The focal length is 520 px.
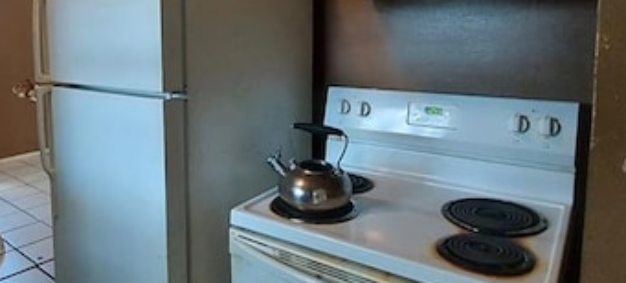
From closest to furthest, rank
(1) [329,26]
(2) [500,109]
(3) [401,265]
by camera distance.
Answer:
(3) [401,265], (2) [500,109], (1) [329,26]

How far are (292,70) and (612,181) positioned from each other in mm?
1364

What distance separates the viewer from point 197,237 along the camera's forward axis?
1.53 metres

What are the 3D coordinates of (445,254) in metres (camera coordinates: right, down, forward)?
(0.27, 0.23, 1.17)

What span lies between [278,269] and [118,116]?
0.65 meters

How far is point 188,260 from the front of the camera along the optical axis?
1499 millimetres

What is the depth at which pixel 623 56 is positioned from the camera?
1.73ft

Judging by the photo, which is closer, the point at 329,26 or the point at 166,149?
the point at 166,149

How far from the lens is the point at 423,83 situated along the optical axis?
70.6 inches

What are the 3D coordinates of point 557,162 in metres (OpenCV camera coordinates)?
(0.65, 0.05, 1.54)

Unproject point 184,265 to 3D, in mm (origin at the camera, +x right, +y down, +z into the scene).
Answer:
(-377, 357, 1485)

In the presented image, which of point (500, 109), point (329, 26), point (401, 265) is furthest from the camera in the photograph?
point (329, 26)

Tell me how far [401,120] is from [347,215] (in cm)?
50

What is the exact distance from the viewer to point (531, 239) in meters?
1.30

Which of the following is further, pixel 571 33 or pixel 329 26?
pixel 329 26

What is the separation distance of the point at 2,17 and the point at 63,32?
3691 millimetres

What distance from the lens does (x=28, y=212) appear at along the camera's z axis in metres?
3.57

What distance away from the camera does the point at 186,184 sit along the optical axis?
146 centimetres

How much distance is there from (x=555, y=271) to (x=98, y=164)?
1.24 m

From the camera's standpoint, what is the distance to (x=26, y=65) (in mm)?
4788

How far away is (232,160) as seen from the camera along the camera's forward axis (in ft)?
5.32

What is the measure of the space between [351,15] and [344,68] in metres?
0.20

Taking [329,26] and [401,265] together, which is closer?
[401,265]
